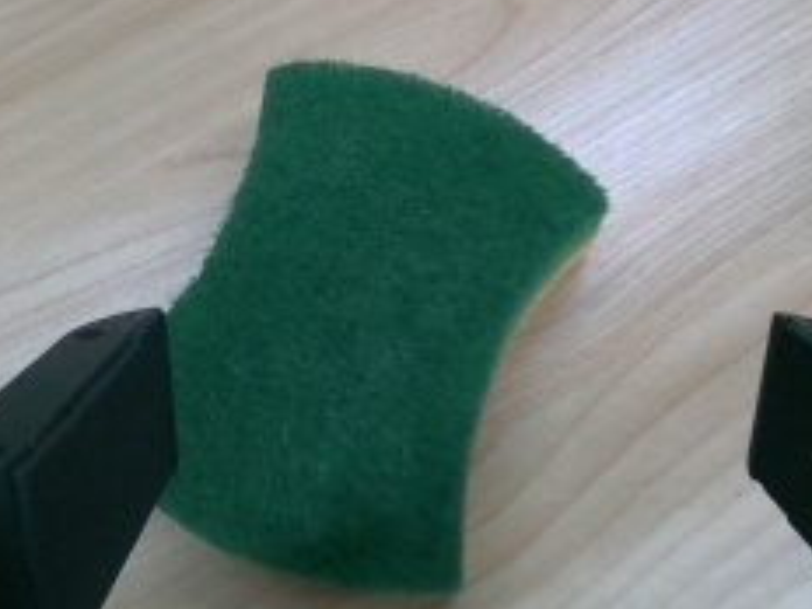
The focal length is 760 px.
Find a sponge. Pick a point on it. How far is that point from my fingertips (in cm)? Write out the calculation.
Where the fingertips would meet: at (453, 359), depth ≈ 11.4 cm
Sponge: at (411, 215), depth ≈ 14.7 cm
Forward = object depth − fingertip depth = 14.7 − 11.4 = 3.3 cm
Right of the fingertips ≈ -0.5 cm
Down from the fingertips ≈ -2.5 cm
Total distance = √(forward² + right² + down²) = √(3.3² + (-0.5)² + (-2.5)²) = 4.2 cm
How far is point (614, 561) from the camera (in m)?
0.154
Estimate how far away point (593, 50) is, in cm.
19.3
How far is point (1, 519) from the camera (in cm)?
6.5
